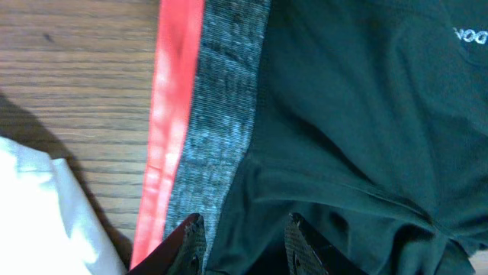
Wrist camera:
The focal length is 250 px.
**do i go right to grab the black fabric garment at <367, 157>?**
yes

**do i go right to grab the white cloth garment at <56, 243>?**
no

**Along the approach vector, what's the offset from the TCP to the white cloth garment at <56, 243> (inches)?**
Around 1.3 in to go.

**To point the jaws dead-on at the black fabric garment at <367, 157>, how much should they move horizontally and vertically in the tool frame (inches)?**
Move 3.6 in to the right and 0.8 in down.

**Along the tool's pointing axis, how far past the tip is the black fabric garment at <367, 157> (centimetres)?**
Approximately 8.6 cm.

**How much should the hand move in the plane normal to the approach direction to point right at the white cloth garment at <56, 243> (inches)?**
The sideways and vertical offset from the gripper's axis to the white cloth garment at <56, 243> is 4.4 in to the left and 1.9 in down.

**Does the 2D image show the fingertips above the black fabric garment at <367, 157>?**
No.

